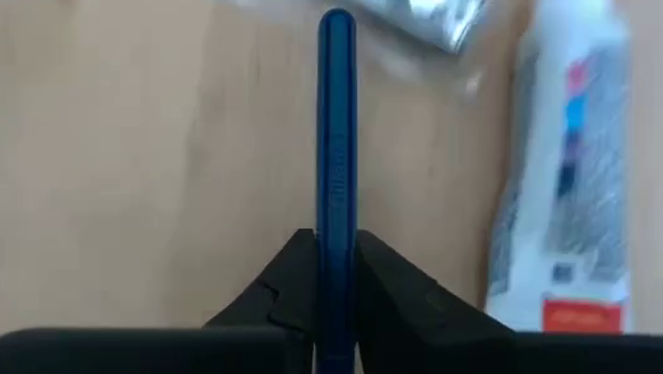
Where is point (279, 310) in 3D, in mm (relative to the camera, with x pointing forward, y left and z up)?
(64, 8, -19)

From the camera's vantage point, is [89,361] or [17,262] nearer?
[89,361]

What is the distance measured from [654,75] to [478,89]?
5.0 centimetres

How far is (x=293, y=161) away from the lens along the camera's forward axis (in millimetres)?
124

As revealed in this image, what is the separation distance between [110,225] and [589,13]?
145 mm

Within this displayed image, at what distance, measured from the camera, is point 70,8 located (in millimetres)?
130

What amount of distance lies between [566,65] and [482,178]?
0.036m

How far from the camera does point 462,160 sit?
124 millimetres

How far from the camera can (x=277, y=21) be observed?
0.128 metres

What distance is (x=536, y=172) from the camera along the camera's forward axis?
10.9 centimetres

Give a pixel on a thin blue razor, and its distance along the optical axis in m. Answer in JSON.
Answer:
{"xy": [337, 134], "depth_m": 0.099}

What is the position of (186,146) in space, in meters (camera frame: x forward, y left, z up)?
(0.125, 0.045, 0.013)

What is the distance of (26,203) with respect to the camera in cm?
12.4

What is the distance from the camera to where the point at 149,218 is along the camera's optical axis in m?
0.123

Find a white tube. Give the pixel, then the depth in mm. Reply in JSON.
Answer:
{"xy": [565, 134], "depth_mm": 106}

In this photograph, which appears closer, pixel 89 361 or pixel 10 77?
pixel 89 361

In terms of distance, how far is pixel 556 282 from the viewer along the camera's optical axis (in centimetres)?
11.1

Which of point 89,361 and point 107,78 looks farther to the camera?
point 107,78

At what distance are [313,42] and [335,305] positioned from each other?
0.079 metres
